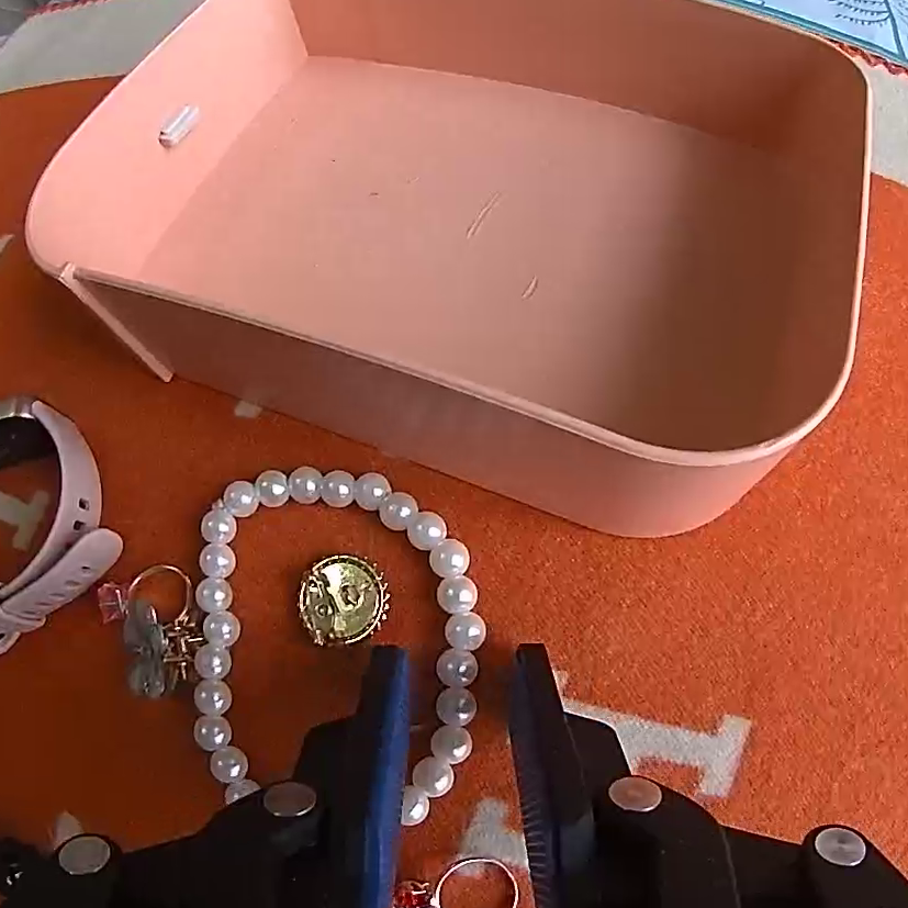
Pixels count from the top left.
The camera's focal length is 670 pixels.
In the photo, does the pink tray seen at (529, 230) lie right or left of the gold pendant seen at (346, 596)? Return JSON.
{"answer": "right"}

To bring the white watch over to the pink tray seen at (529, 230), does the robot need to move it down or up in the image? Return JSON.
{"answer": "up"}

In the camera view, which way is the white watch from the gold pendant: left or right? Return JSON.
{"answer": "left"}

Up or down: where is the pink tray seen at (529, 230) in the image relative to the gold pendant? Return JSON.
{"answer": "up"}

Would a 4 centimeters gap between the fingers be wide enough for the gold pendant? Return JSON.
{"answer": true}

